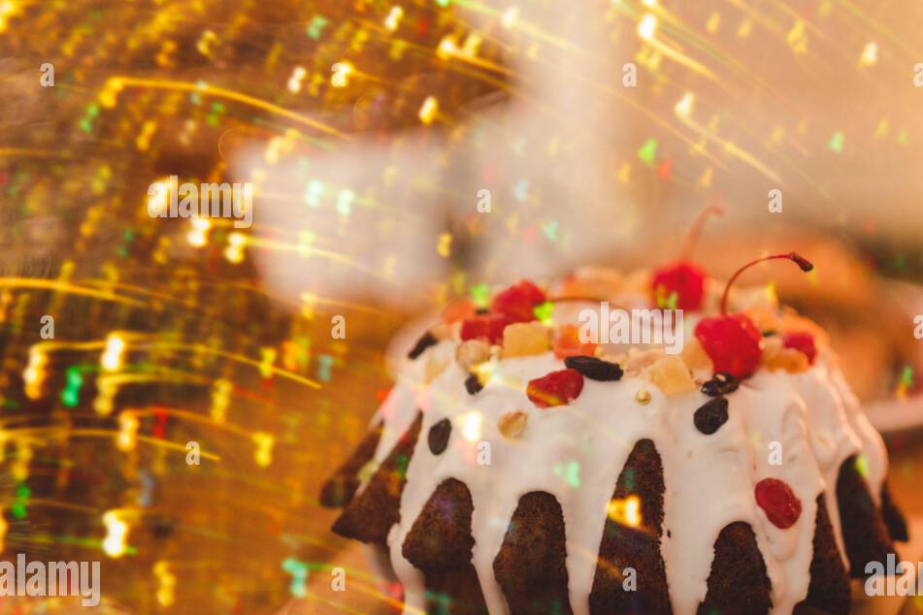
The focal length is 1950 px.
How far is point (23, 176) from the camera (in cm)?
76.7
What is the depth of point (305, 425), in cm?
93.0
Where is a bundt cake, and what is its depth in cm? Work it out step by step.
Location: (618, 462)
Opposite edges: (341, 467), (886, 462)
Size in the image = √((886 - 341)² + (467 - 462)²) = 545 px
Real size ≈ 20.2 cm
Depth = focal length · real size / size in the image = 1950 · 20.2 / 545 = 72.3 cm
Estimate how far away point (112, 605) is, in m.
0.75
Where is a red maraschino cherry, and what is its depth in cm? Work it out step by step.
Location: (737, 328)
Opposite edges: (714, 372), (786, 252)
Size in the image = √((786 - 714)² + (372 - 252)²) = 140 px
Real size ≈ 5.3 cm
Depth = focal length · real size / size in the image = 1950 · 5.3 / 140 = 73.8 cm
